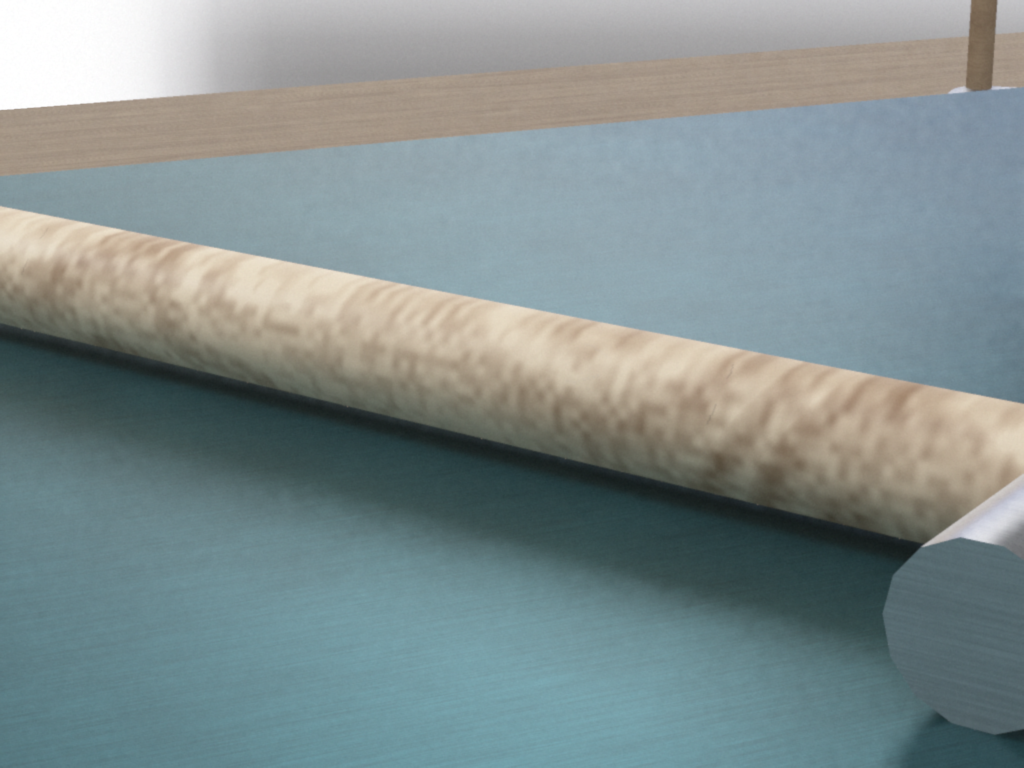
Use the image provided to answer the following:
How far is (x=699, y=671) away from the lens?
292 millimetres

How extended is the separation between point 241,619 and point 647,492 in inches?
3.20

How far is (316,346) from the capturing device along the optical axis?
0.39 meters

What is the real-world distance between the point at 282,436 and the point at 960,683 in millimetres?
154

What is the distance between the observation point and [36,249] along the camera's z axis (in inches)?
17.01

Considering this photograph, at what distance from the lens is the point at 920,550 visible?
0.896 ft

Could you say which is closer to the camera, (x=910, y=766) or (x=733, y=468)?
(x=910, y=766)

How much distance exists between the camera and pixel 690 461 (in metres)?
0.34

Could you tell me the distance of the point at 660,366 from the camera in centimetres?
34.9

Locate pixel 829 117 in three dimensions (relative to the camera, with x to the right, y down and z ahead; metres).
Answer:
(0.103, -0.086, 0.679)

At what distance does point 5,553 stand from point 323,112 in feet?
14.38

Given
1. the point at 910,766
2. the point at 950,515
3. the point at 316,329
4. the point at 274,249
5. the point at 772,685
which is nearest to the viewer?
the point at 910,766

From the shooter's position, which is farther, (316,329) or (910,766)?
(316,329)

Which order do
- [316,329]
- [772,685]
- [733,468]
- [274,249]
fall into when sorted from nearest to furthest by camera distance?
[772,685] → [733,468] → [316,329] → [274,249]

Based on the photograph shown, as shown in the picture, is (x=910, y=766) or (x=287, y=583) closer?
(x=910, y=766)

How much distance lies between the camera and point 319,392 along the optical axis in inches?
15.51

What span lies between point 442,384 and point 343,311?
2.7cm

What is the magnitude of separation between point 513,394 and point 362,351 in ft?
0.11

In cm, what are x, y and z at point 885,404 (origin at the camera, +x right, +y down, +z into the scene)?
(5.8, 0.3, 32.7)

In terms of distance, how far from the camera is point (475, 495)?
1.172 ft

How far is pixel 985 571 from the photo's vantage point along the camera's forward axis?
26.8 cm

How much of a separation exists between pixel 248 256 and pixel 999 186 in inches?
10.03

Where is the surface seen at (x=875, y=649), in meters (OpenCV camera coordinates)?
(0.052, 0.038, 0.299)
